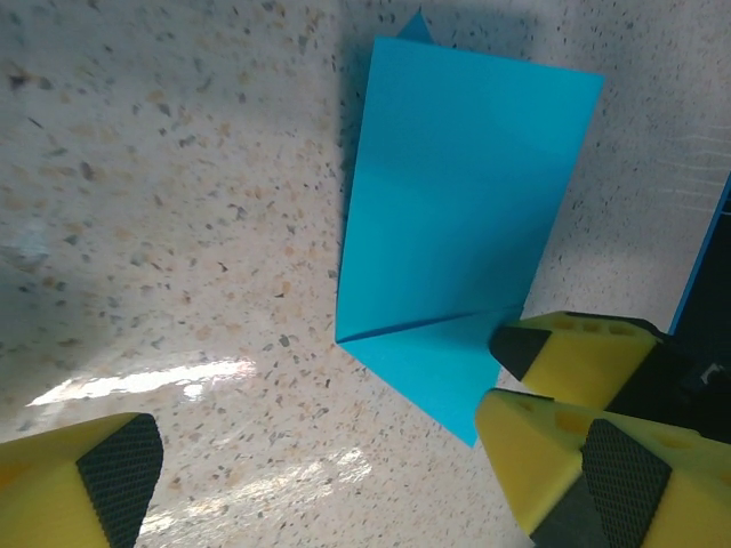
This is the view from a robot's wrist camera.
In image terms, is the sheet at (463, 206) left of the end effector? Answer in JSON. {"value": false}
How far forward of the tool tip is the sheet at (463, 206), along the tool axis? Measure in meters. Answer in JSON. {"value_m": 0.087}
